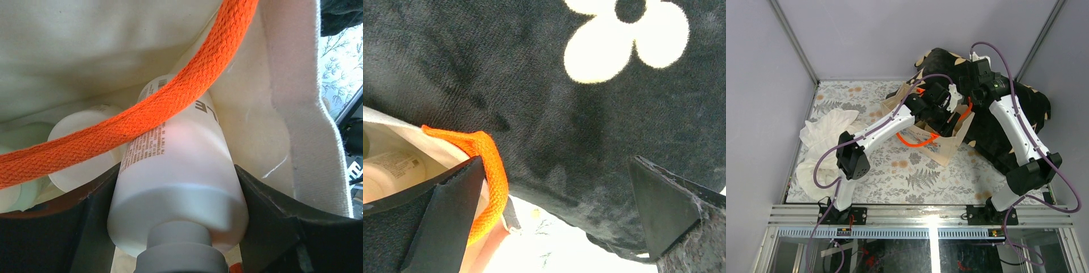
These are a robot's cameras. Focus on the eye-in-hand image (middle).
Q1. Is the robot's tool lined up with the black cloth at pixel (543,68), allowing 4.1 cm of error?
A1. Yes.

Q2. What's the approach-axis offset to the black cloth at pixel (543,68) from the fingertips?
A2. About 63 mm.

